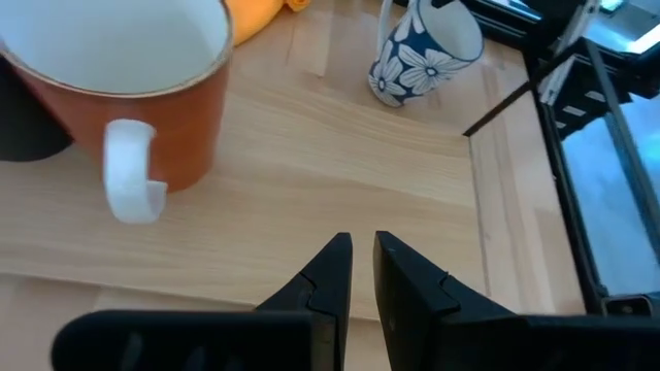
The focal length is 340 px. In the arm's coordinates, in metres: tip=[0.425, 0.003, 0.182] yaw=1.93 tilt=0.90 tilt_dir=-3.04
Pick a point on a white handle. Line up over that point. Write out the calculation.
White handle: pixel (134, 192)
Where the gripper would land: (286, 313)
Error right in the picture ≈ -0.085 m
Error up in the picture ≈ 0.030 m
Picture right, in the arm's axes = (cos(yaw), sin(yaw)) = (cos(1.93), sin(1.93)) = (-0.352, 0.936)
Picture up, in the arm's axes = (-sin(yaw), cos(yaw)) = (-0.936, -0.352)
Move = error right × picture right + error up × picture up = -0.085 × (-0.352, 0.936) + 0.030 × (-0.936, -0.352) = (0.002, -0.090) m
Goal = tip + move = (0.425, 0.003) + (0.002, -0.090) = (0.427, -0.087) m
Length of the move = √(0.002² + (-0.090)²) = 0.090 m
Lined up before moving (within 0.02 m)? 0.090 ≥ 0.02, so no
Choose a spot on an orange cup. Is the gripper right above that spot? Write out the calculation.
Orange cup: pixel (136, 94)
Where the gripper would land: (286, 313)
Error right in the picture ≈ -0.088 m
Error up in the picture ≈ 0.062 m
Picture right, in the arm's axes = (cos(yaw), sin(yaw)) = (cos(1.93), sin(1.93)) = (-0.352, 0.936)
Picture up, in the arm's axes = (-sin(yaw), cos(yaw)) = (-0.936, -0.352)
Move = error right × picture right + error up × picture up = -0.088 × (-0.352, 0.936) + 0.062 × (-0.936, -0.352) = (-0.027, -0.104) m
Goal = tip + move = (0.425, 0.003) + (-0.027, -0.104) = (0.398, -0.101) m
Length of the move = √((-0.027)² + (-0.104)²) = 0.107 m
Lined up (within 0.02 m)? 0.107 ≥ 0.02, so no
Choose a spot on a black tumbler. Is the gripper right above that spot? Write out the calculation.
Black tumbler: pixel (35, 138)
Where the gripper would land: (286, 313)
Error right in the picture ≈ -0.167 m
Error up in the picture ≈ 0.088 m
Picture right, in the arm's axes = (cos(yaw), sin(yaw)) = (cos(1.93), sin(1.93)) = (-0.352, 0.936)
Picture up, in the arm's axes = (-sin(yaw), cos(yaw)) = (-0.936, -0.352)
Move = error right × picture right + error up × picture up = -0.167 × (-0.352, 0.936) + 0.088 × (-0.936, -0.352) = (-0.024, -0.187) m
Goal = tip + move = (0.425, 0.003) + (-0.024, -0.187) = (0.401, -0.184) m
Length of the move = √((-0.024)² + (-0.187)²) = 0.189 m
Lined up (within 0.02 m)? 0.189 ≥ 0.02, so no
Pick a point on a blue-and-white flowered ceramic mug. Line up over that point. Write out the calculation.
Blue-and-white flowered ceramic mug: pixel (431, 46)
Where the gripper would land: (286, 313)
Error right in the picture ≈ 0.108 m
Error up in the picture ≈ 0.231 m
Picture right, in the arm's axes = (cos(yaw), sin(yaw)) = (cos(1.93), sin(1.93)) = (-0.352, 0.936)
Picture up, in the arm's axes = (-sin(yaw), cos(yaw)) = (-0.936, -0.352)
Move = error right × picture right + error up × picture up = 0.108 × (-0.352, 0.936) + 0.231 × (-0.936, -0.352) = (-0.254, 0.020) m
Goal = tip + move = (0.425, 0.003) + (-0.254, 0.020) = (0.171, 0.023) m
Length of the move = √((-0.254)² + 0.020²) = 0.255 m
Lined up before moving (within 0.02 m)? 0.255 ≥ 0.02, so no
